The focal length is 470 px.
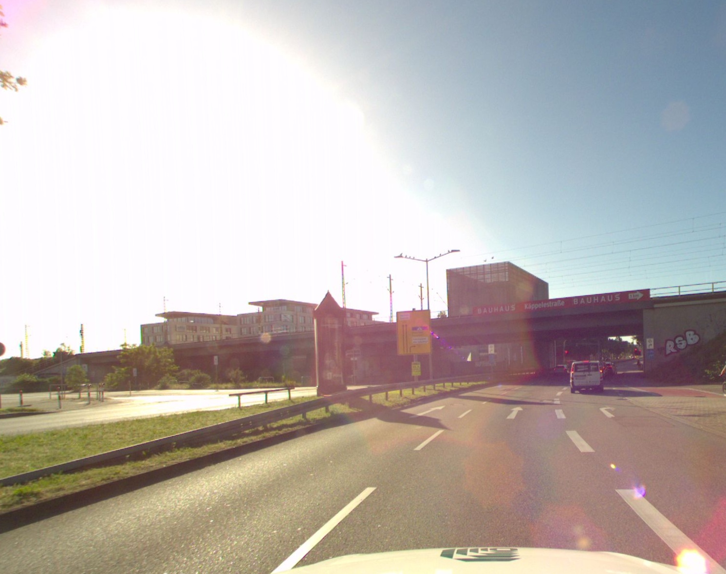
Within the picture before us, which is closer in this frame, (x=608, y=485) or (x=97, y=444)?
(x=608, y=485)

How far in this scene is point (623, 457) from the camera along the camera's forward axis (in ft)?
23.3

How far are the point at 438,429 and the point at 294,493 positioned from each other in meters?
6.72

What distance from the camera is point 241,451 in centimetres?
933

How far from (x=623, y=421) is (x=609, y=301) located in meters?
31.0

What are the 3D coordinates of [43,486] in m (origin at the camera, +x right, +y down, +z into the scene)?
(-3.86, 2.48, 6.58)

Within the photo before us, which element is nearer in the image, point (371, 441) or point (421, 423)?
point (371, 441)

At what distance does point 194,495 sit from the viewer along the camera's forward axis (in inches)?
252

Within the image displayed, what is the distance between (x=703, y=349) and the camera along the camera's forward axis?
3158cm

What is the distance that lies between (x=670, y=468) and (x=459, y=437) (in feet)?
16.2

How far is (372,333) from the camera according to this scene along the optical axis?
191 ft

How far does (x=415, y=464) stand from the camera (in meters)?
7.59

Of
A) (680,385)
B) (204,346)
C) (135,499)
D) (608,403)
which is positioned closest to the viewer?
(135,499)

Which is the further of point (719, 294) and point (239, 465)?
point (719, 294)

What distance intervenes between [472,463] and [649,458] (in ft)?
10.3

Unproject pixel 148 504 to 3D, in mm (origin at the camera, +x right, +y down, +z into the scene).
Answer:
(-2560, 2636, 6161)

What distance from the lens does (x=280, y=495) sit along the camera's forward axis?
5.95 meters

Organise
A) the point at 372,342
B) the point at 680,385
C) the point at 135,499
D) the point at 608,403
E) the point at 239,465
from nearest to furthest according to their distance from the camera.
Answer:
the point at 135,499
the point at 239,465
the point at 608,403
the point at 680,385
the point at 372,342

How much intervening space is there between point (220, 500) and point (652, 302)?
4036cm

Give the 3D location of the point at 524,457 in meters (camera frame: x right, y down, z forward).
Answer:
(2.85, 2.96, 7.74)

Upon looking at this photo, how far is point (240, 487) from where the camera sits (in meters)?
6.54

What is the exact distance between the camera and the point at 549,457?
24.8 ft

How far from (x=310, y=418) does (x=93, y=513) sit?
953cm
